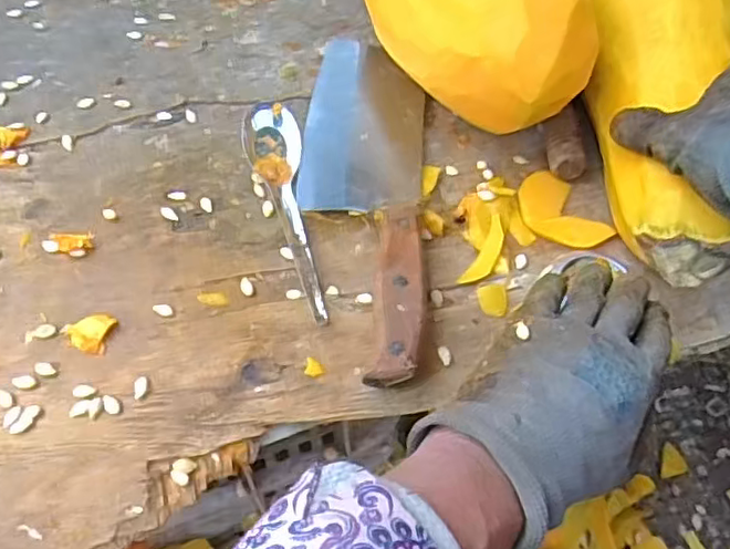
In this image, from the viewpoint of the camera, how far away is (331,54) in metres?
0.539

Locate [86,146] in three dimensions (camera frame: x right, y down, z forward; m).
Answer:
(-0.195, -0.090, 0.472)

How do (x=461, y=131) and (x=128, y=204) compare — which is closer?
(x=128, y=204)

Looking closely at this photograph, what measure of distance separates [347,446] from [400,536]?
0.235 m

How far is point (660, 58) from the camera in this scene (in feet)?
1.405

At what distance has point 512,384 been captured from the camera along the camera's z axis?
12.24 inches

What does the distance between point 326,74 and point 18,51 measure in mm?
240

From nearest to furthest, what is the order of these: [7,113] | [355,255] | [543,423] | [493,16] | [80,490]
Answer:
[543,423] < [80,490] < [493,16] < [355,255] < [7,113]

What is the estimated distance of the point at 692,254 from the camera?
38.2 cm

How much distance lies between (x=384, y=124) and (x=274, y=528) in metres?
0.330

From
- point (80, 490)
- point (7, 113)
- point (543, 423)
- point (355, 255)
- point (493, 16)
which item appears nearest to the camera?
point (543, 423)

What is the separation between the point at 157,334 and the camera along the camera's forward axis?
396mm

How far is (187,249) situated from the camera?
16.89 inches

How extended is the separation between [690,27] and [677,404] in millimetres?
413

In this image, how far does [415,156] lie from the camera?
1.561 feet

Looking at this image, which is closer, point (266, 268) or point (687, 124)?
point (687, 124)

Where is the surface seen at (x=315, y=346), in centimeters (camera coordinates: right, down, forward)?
(-2.9, 4.3, 39.8)

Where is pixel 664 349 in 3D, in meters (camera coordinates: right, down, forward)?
(0.153, 0.038, 0.345)

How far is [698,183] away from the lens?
0.355 meters

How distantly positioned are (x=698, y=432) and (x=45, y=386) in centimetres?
60.6

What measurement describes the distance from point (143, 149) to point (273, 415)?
218mm

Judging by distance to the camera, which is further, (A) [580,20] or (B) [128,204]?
(B) [128,204]

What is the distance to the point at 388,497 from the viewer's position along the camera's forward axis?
0.238 m
